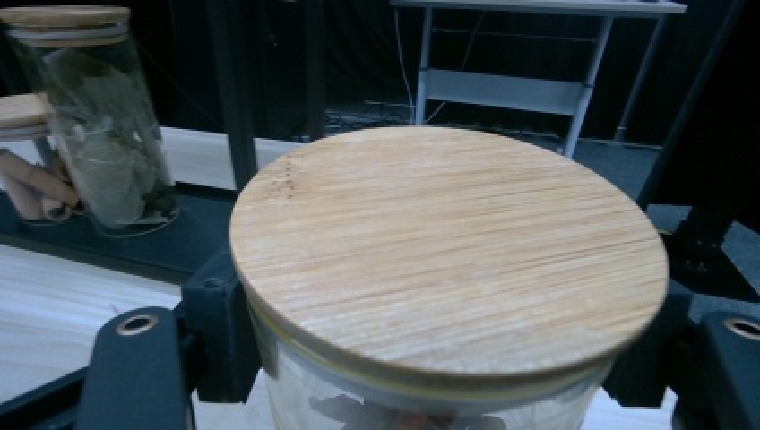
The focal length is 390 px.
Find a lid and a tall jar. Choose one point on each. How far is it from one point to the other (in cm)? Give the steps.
Lid: at (452, 264), depth: about 6.8 cm
Tall jar: at (72, 43), depth: about 22.9 cm
Gap across the image: about 22.4 cm
Depth gap = 22.9 - 6.8 = 16.1 cm
Distance = sqrt(gap across the image^2 + depth gap^2) = sqrt(22.4^2 + 16.1^2) = 27.6 cm
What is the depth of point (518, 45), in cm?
183.2
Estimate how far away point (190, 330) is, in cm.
7.8
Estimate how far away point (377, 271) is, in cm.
6.6
